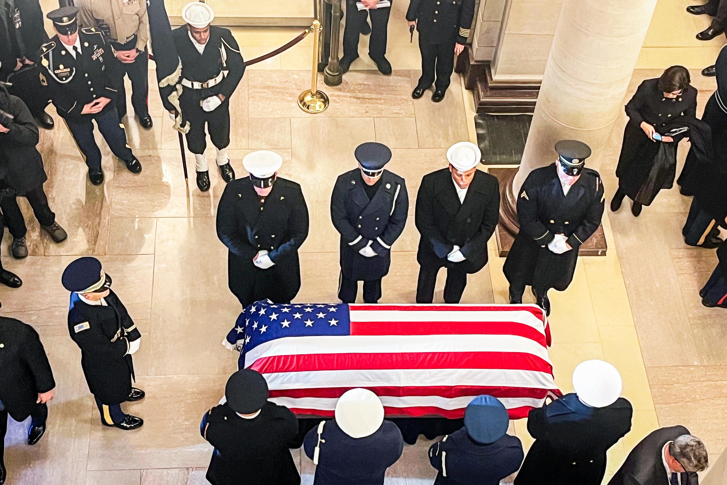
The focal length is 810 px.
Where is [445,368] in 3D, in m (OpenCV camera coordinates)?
(0.41, 0.63, 4.06)

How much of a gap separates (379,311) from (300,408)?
64cm

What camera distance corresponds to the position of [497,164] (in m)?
6.16

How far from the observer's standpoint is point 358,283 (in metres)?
5.34

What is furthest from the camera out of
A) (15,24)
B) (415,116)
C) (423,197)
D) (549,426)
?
(415,116)

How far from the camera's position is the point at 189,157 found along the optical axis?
602 cm

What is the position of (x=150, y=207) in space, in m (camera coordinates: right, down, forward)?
(-1.50, -0.25, 5.71)

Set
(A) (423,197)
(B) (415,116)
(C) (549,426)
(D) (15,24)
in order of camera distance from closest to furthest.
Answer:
(C) (549,426), (A) (423,197), (D) (15,24), (B) (415,116)

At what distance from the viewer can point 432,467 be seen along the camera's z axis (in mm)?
4559

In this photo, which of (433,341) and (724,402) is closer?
(433,341)

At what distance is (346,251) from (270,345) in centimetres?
87

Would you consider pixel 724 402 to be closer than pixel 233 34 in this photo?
Yes

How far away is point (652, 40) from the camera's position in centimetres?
722

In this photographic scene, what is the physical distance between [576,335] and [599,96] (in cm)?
153

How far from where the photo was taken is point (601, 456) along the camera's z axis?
3.96 meters

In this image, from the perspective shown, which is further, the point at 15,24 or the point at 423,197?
the point at 15,24

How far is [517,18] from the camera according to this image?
5.98m

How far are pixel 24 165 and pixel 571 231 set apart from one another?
3253mm

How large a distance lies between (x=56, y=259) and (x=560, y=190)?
3265mm

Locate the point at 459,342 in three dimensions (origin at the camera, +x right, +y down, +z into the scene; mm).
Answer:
(486, 503, 4109)

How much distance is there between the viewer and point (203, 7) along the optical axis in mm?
4824

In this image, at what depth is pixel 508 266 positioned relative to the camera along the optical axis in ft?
16.6

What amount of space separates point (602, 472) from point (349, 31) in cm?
400
